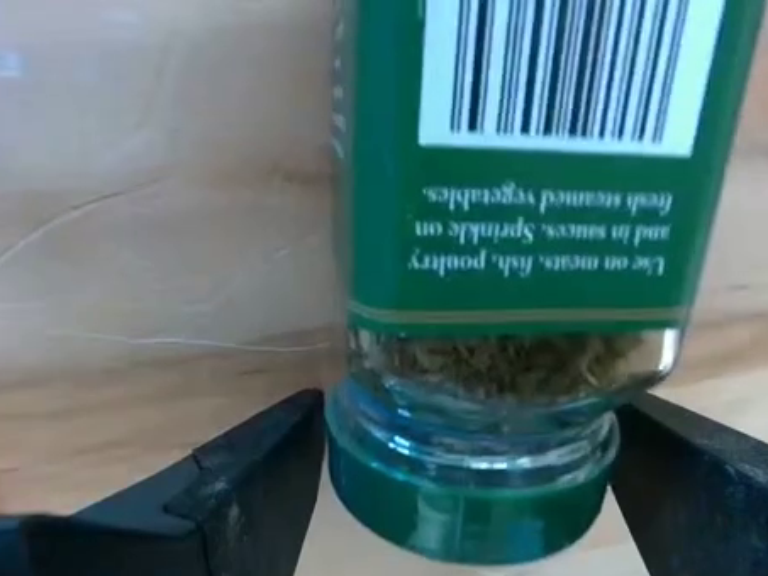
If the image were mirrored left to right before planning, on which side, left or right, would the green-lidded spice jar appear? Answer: Left
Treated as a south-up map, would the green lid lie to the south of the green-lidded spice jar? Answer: No
